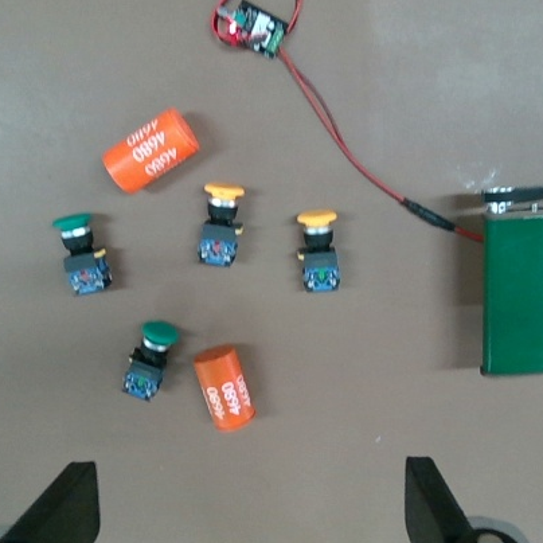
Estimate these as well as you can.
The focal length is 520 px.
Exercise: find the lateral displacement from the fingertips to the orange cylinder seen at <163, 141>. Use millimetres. 104 millimetres to the left
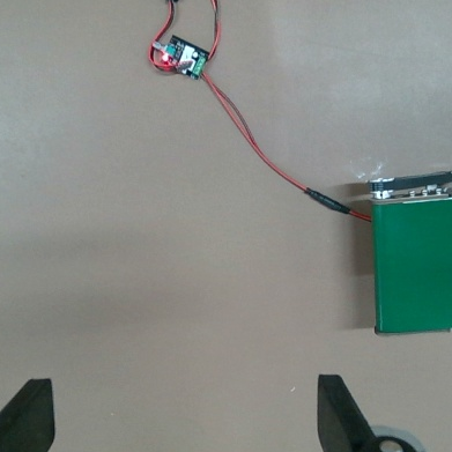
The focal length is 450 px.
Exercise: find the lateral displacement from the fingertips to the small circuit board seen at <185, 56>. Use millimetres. 27 millimetres to the left
